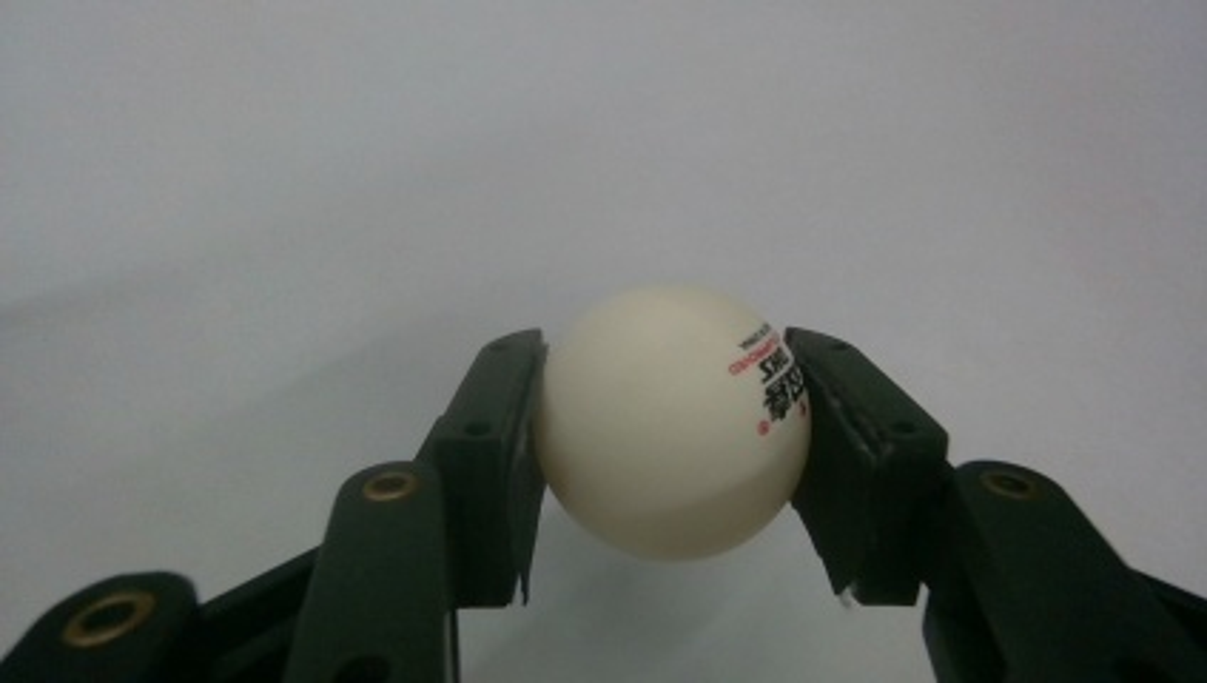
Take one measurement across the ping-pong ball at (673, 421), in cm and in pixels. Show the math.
Physical size: about 3.3 cm
Opposite edges: (673, 288), (673, 559)
Size in the image = 559 - 288 = 271 px
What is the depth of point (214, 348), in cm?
14.6
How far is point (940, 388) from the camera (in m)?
0.177
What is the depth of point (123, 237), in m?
0.156
